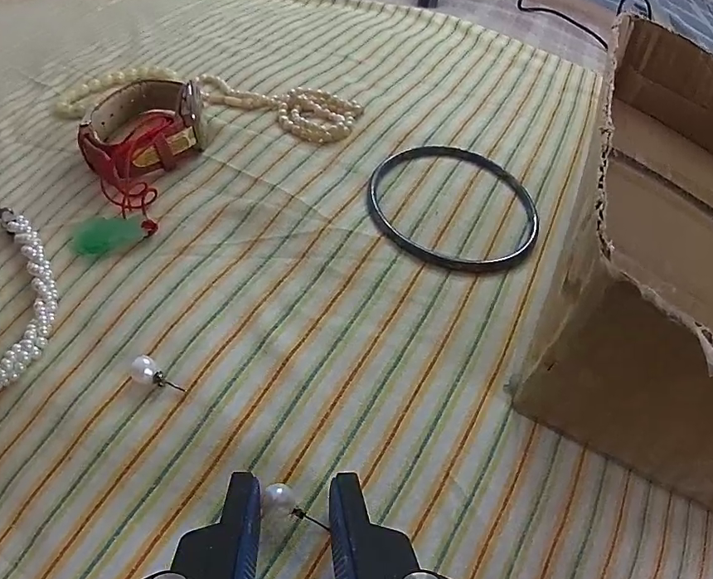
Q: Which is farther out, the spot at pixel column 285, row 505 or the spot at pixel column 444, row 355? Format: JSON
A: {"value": "spot at pixel column 444, row 355"}
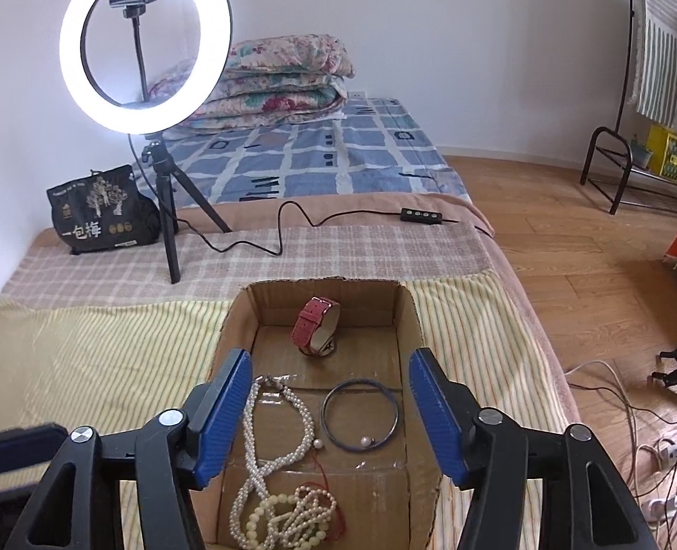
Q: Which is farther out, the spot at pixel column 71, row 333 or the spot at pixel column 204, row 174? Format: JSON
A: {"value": "spot at pixel column 204, row 174"}
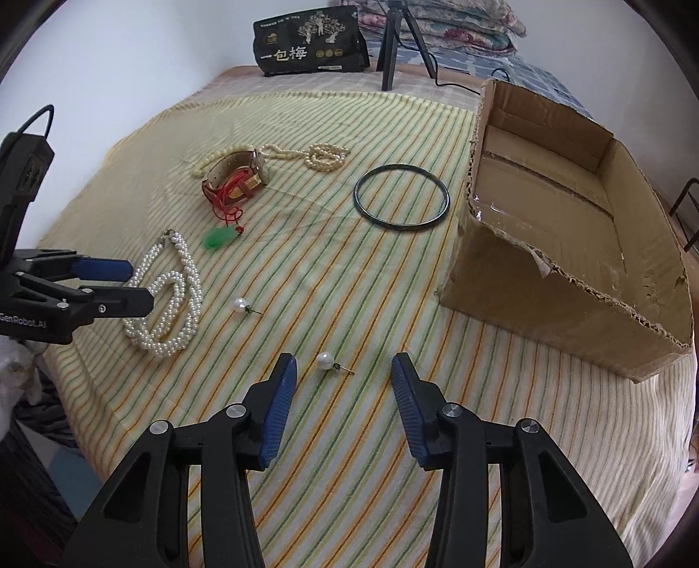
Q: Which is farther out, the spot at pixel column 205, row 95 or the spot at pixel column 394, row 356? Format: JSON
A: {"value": "spot at pixel column 205, row 95"}
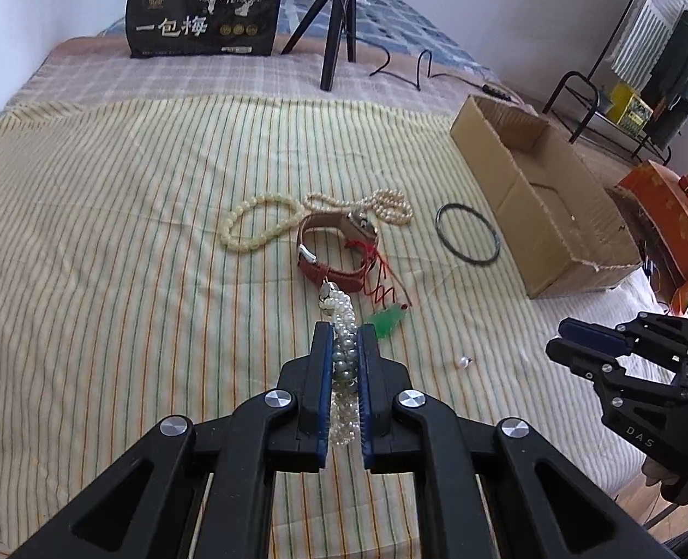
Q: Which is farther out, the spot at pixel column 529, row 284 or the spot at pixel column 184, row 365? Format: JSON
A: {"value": "spot at pixel column 529, row 284"}
